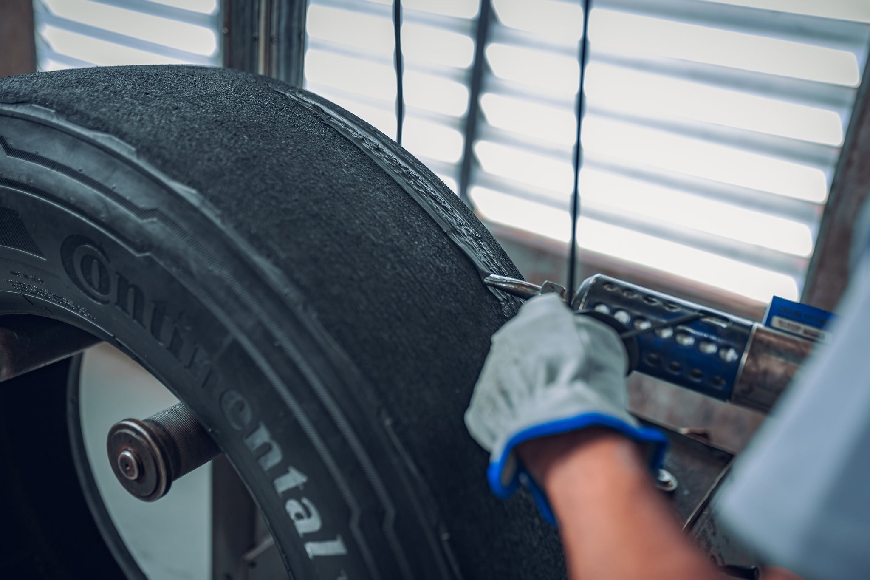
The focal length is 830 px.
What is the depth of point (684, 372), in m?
0.74
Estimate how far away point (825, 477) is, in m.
0.48
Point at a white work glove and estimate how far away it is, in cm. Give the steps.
Position in the image: (551, 389)
Edge pixels: (488, 477), (603, 323)
Apparent size = sqrt((603 - 488)^2 + (477 - 323)^2) = 192 px
Real size ≈ 14.7 cm
Depth = focal length * real size / apparent size = 830 * 14.7 / 192 = 63.5 cm
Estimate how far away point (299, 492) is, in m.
0.68
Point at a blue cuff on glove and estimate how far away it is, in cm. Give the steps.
Position in the image: (559, 428)
Edge pixels: (486, 477), (659, 431)
Apparent size = sqrt((659 - 486)^2 + (477 - 431)^2) = 179 px
Real size ≈ 12.8 cm
Depth = focal length * real size / apparent size = 830 * 12.8 / 179 = 59.4 cm
